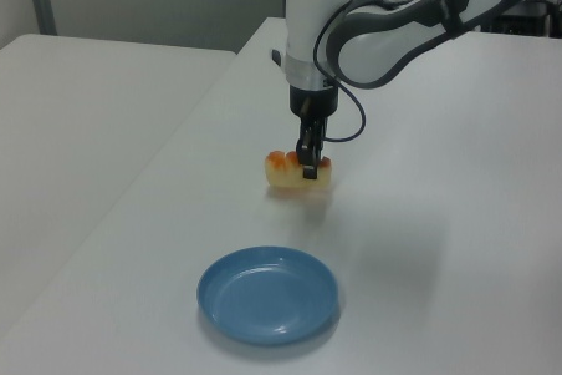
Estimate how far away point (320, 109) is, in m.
1.139
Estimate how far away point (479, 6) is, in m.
0.902
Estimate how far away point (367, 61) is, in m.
0.958
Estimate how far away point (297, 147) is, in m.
1.161
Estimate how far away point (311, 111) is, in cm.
114.2
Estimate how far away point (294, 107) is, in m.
1.157
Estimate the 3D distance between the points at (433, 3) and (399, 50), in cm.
6.8
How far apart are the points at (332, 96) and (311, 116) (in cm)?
4.3
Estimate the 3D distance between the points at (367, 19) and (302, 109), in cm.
22.2
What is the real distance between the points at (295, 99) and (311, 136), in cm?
6.4
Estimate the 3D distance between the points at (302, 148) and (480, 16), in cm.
33.7
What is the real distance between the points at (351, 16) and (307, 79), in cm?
14.5
